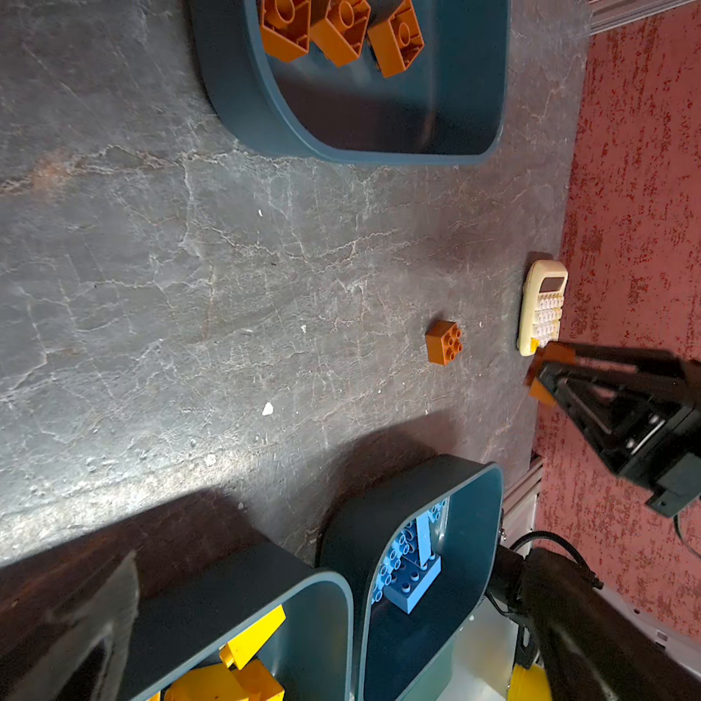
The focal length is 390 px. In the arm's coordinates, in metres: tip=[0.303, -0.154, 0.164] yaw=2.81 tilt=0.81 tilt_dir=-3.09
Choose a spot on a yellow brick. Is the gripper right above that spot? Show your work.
Yellow brick: at (243, 651)
Going straight down, the gripper lands at: (113, 411)
Error right in the picture ≈ 0.050 m
Error up in the picture ≈ -0.149 m
Picture right, in the arm's axes = (cos(yaw), sin(yaw)) = (cos(2.81), sin(2.81)) = (-0.946, 0.326)
Picture up, in the arm's axes = (-sin(yaw), cos(yaw)) = (-0.326, -0.946)
Move = error right × picture right + error up × picture up = 0.050 × (-0.946, 0.326) + (-0.149) × (-0.326, -0.946) = (0.001, 0.157) m
Target = tip + move = (0.303, -0.154) + (0.001, 0.157) = (0.304, 0.003) m
Distance to move = √(0.001² + 0.157²) = 0.157 m
Lined up (within 0.02 m)? 0.157 ≥ 0.02, so no
